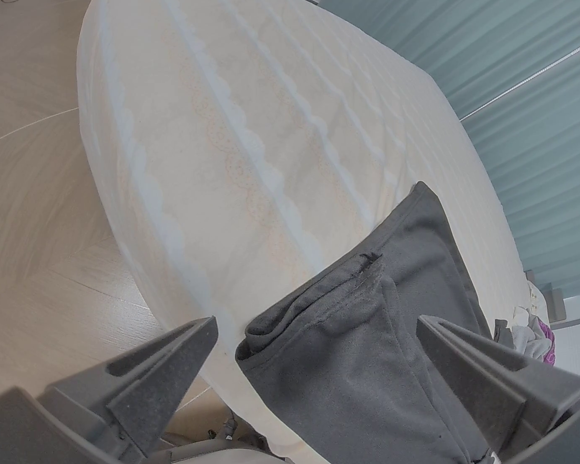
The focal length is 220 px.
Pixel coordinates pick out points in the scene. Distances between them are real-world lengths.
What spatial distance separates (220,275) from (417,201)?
24.2 cm

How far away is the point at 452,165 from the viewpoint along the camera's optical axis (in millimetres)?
424

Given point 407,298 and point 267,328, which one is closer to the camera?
point 267,328

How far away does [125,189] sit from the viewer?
0.13 m

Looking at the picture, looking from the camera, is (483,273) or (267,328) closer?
(267,328)

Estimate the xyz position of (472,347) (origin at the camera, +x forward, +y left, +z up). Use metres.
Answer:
(0.054, -0.061, -0.042)

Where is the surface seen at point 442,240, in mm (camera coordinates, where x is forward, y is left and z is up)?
(252, -206, -14)

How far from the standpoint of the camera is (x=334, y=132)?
20.5 centimetres

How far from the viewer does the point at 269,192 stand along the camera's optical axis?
148 mm

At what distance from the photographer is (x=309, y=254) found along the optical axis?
0.15 metres

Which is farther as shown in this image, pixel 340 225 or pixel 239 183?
pixel 340 225

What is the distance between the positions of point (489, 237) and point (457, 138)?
0.39 meters

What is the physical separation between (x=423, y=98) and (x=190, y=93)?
2.213ft

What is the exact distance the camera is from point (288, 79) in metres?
0.19

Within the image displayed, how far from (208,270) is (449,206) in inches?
15.73

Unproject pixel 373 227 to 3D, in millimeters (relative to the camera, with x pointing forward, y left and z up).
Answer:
(196, -79, 3)

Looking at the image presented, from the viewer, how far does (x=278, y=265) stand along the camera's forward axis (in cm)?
13.9

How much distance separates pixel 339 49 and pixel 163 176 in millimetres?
372

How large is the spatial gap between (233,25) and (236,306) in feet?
0.90

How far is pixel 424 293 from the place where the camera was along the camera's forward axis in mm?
205

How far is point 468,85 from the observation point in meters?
0.94

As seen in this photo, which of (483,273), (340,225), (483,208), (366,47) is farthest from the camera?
(483,208)

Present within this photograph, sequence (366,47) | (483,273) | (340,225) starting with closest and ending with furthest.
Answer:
(340,225)
(483,273)
(366,47)
